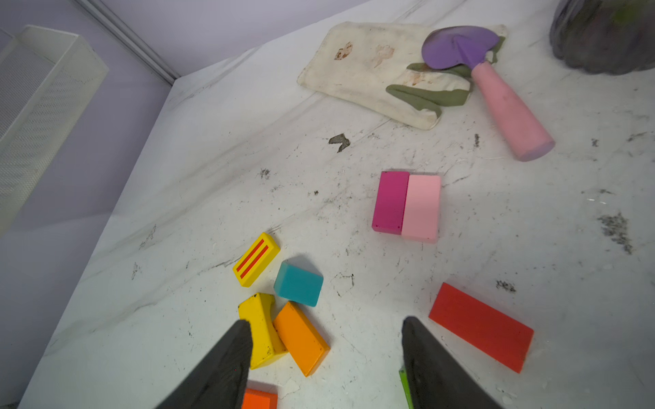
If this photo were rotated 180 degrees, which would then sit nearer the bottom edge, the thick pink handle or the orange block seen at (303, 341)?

The thick pink handle.

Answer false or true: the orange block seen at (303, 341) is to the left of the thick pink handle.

True.

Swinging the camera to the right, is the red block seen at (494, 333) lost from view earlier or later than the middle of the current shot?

Later.

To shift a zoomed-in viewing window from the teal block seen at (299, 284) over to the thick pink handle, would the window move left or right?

Right.

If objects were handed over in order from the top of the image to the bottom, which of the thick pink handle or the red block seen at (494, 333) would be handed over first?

The thick pink handle.

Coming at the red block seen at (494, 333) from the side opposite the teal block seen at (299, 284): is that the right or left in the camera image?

Right.

